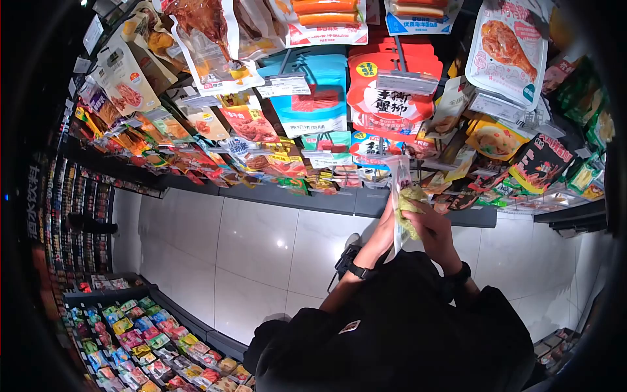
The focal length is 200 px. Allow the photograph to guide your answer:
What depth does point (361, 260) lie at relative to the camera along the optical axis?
0.42 metres

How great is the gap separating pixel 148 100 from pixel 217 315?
6.903ft

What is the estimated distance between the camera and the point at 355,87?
37.3 centimetres

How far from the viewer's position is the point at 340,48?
30.9 cm

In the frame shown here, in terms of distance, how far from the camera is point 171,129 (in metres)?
0.56

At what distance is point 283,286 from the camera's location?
1.56 metres

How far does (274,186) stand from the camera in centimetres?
149.8

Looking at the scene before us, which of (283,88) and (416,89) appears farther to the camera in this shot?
(283,88)

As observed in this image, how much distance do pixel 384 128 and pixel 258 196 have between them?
1287 millimetres

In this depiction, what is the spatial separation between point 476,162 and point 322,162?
644mm

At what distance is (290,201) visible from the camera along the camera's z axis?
149.5cm

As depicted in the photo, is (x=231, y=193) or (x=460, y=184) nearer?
(x=460, y=184)

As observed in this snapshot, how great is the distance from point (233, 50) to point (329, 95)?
24.5 centimetres

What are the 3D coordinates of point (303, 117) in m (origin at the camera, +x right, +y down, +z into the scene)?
(-0.034, -0.168, 0.456)

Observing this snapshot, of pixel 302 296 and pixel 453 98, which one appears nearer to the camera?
pixel 453 98

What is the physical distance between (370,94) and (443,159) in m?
0.51

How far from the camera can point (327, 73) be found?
0.34 metres

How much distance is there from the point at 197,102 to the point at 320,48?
0.869ft

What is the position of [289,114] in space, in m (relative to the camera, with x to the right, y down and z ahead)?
(-0.069, -0.174, 0.451)

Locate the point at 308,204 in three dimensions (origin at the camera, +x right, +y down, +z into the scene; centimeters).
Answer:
(-7.2, 12.3, 148.2)

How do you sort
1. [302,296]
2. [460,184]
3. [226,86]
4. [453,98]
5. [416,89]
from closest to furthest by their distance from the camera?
[416,89] → [226,86] → [453,98] → [460,184] → [302,296]

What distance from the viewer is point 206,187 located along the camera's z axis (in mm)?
1749

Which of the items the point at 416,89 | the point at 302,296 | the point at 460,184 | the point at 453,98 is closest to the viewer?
the point at 416,89
